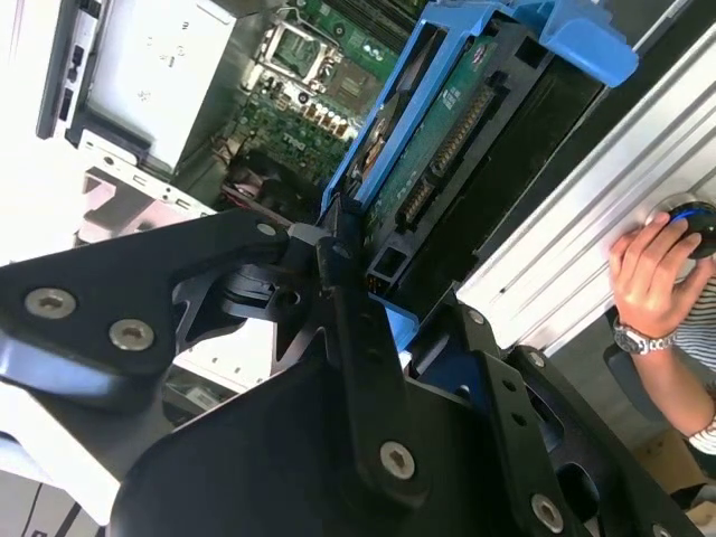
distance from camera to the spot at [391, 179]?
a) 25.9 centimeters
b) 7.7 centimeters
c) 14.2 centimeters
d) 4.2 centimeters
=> c)
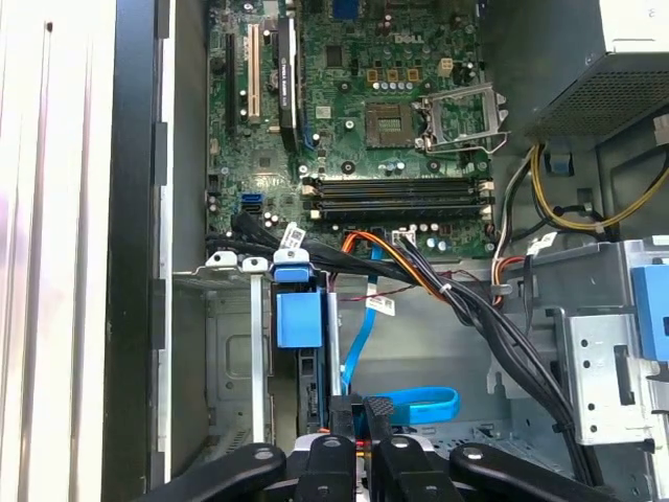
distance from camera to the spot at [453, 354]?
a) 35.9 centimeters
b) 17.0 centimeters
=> a)
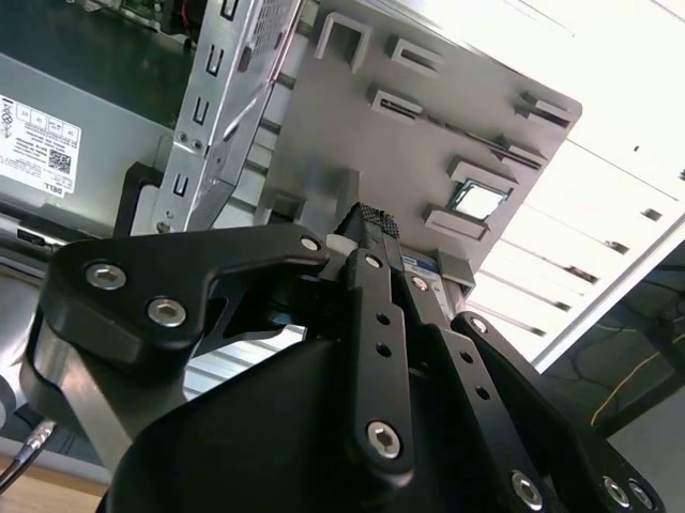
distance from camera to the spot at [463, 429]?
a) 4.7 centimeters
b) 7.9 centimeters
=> b)
